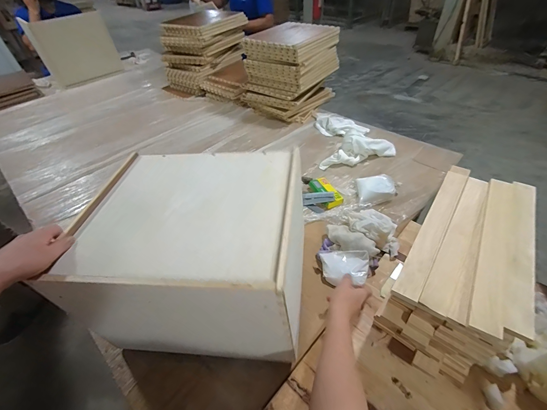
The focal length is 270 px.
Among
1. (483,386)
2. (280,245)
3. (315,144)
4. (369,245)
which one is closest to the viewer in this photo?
(280,245)

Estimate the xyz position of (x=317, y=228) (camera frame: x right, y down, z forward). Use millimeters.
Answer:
(130, 68, 791)

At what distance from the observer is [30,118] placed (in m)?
1.413

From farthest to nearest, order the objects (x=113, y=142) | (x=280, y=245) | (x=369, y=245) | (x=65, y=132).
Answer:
(x=65, y=132) > (x=113, y=142) > (x=369, y=245) > (x=280, y=245)

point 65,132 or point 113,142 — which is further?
point 65,132

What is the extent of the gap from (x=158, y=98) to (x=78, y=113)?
406mm

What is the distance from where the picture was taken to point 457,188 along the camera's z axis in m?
0.578

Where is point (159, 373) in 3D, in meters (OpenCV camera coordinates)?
(-0.232, 0.345, 0.556)

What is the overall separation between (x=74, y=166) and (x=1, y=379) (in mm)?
1075

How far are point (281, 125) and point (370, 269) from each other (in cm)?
83.1

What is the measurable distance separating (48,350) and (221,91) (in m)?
1.547

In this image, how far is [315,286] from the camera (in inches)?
25.91

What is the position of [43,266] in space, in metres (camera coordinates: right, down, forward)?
(-0.328, 0.088, 0.398)

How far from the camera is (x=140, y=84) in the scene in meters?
1.704

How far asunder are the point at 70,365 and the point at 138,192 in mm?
1290

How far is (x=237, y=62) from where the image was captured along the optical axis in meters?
1.627

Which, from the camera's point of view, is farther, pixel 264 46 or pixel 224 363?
pixel 264 46

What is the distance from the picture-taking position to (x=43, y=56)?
5.659 feet

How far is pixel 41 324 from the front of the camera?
54.70 inches

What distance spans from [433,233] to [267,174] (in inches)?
13.16

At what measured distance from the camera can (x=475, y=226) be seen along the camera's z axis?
1.661ft

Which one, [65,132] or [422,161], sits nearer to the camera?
[422,161]

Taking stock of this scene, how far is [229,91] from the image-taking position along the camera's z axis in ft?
4.536
